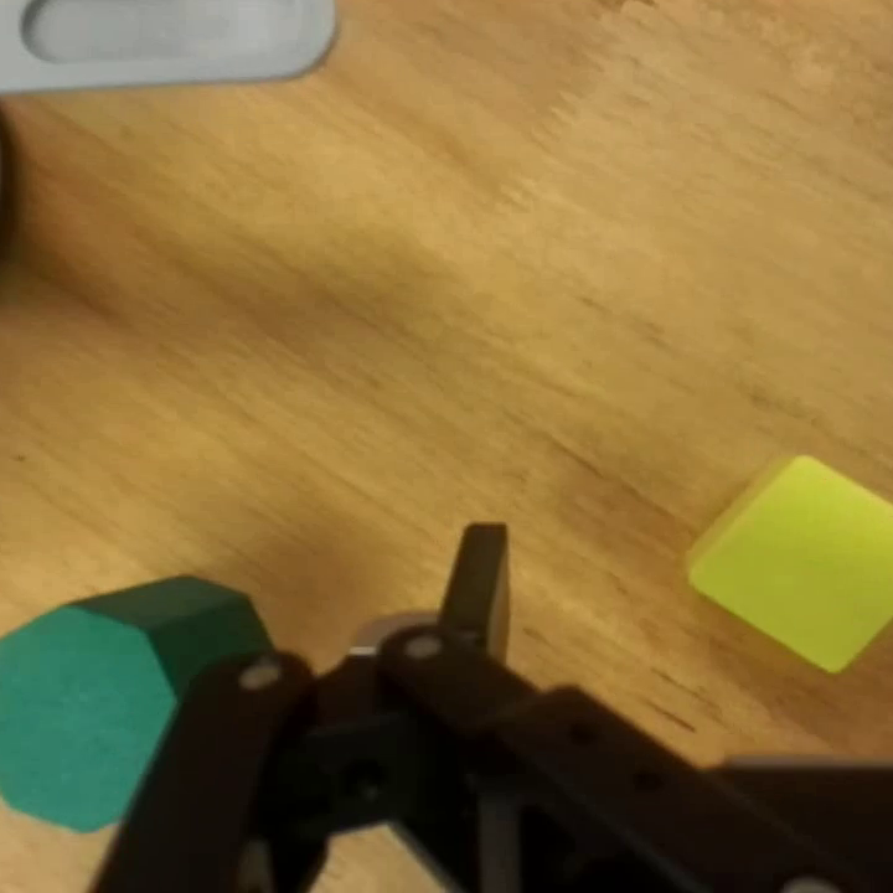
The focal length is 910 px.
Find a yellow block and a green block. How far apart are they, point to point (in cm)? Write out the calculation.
Yellow block: at (815, 559), depth ≈ 14.4 cm
Green block: at (87, 674), depth ≈ 15.3 cm
Gap in the image plane ≈ 12.2 cm
Depth gap = 15.3 − 14.4 = 0.9 cm
Straight-line distance = √(gap in the image plane² + depth gap²) = √(12.2² + 0.9²) = 12.2 cm
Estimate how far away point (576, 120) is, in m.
0.184
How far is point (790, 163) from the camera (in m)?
0.180
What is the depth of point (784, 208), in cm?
18.0
